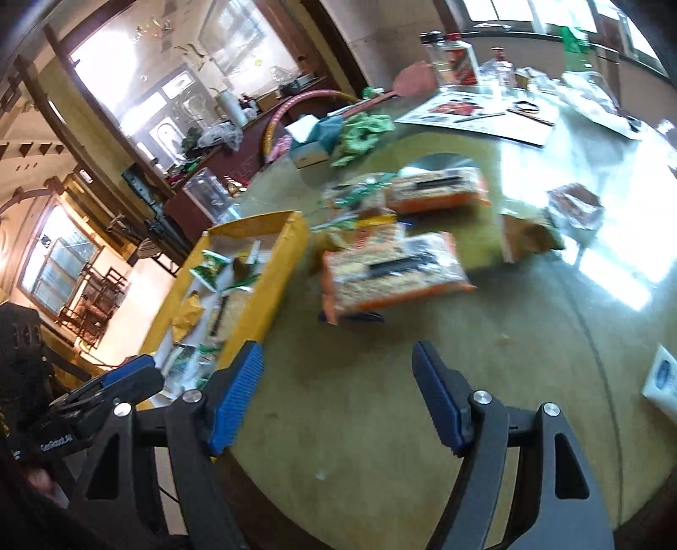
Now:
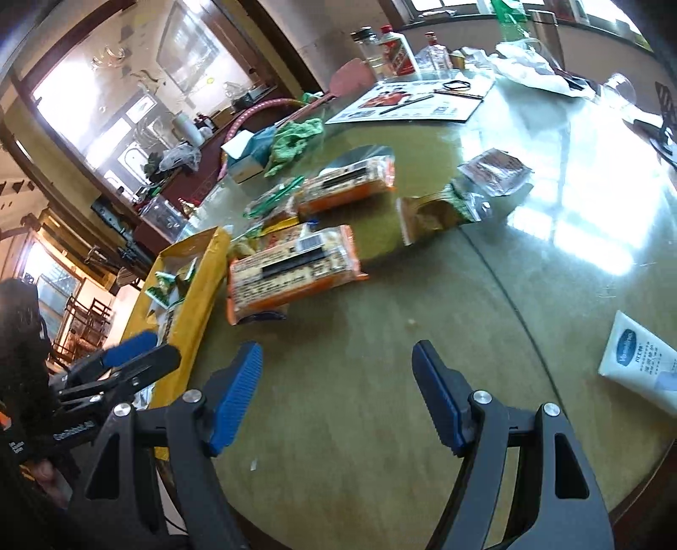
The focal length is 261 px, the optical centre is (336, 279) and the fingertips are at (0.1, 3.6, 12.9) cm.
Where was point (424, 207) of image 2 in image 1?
[527, 228]
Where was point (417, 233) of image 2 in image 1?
[517, 252]
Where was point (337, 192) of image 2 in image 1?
[433, 196]
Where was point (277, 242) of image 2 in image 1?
[368, 238]
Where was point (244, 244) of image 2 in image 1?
[337, 235]
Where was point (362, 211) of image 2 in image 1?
[449, 220]
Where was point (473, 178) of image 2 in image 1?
[558, 207]
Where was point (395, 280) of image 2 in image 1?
[488, 295]
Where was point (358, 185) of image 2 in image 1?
[454, 193]
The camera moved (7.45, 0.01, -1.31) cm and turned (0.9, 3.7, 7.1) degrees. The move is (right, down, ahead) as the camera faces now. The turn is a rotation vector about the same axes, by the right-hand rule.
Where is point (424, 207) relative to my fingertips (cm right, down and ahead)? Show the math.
In image 1: (527, 228)
Lens distortion: too large to triangulate
Estimated depth ~ 20.3 cm
Right of the camera ~ 7.3 cm
Down from the camera ~ -6.0 cm
From the fingertips = (right, down, depth) - fingertips = (7.3, -6.0, 20.3) - (0.1, 3.6, 12.9) = (7.2, -9.6, 7.4) cm
Between the fingers? no
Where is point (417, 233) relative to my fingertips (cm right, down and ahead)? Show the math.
In image 1: (517, 252)
Lens distortion: too large to triangulate
Estimated depth ~ 20.8 cm
Right of the camera ~ 6.8 cm
Down from the camera ~ -3.8 cm
From the fingertips = (right, down, depth) - fingertips = (6.8, -3.8, 20.8) - (0.1, 3.6, 12.9) = (6.7, -7.4, 7.9) cm
Between the fingers? no
